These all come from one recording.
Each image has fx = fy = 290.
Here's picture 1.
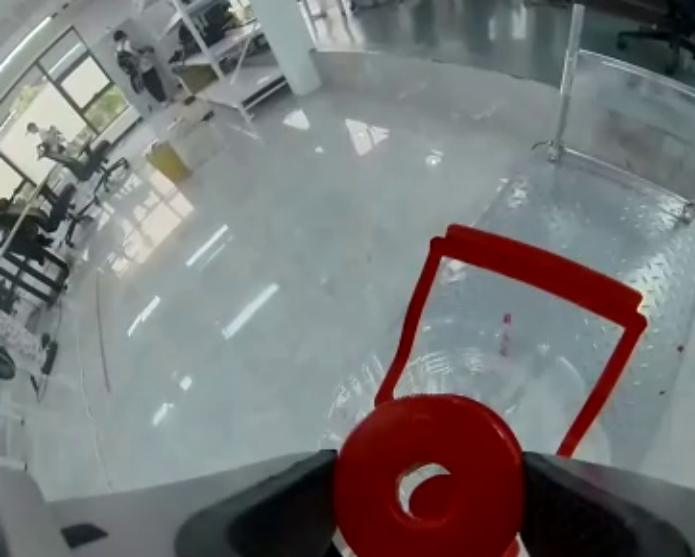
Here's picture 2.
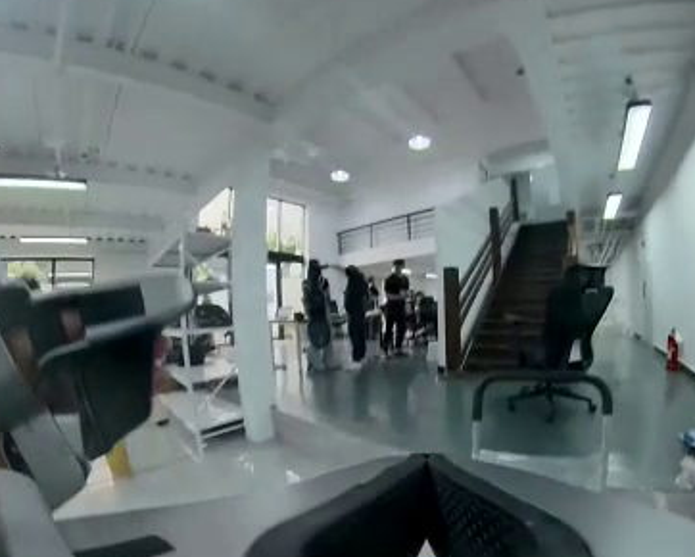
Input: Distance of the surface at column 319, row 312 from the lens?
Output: 403 cm
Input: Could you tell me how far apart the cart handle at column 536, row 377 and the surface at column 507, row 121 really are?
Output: 645 cm
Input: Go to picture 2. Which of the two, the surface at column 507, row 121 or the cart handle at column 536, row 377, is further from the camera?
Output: the surface at column 507, row 121
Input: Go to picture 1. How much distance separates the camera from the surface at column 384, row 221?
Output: 113 cm
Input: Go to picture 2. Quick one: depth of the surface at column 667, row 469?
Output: 62 cm
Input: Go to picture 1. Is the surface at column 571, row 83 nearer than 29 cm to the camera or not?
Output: no
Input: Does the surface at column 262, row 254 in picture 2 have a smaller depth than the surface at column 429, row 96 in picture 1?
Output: no
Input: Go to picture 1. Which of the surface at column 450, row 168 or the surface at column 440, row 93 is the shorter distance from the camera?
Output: the surface at column 450, row 168
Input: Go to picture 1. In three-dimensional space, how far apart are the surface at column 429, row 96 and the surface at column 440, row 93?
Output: 10 cm
